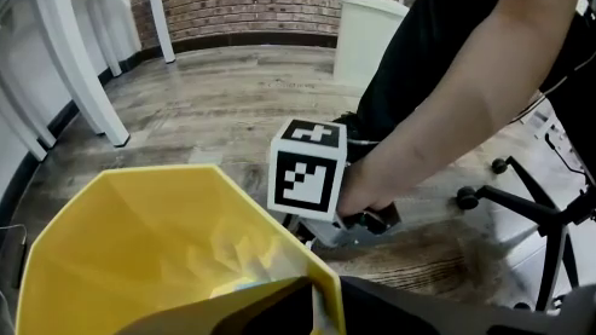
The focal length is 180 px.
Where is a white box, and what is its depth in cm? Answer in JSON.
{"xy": [307, 163], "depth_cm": 14.9}
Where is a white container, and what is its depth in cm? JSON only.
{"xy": [360, 58], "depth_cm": 71.8}
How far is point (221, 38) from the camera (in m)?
0.966
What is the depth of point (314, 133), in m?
0.164
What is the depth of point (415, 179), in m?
0.174
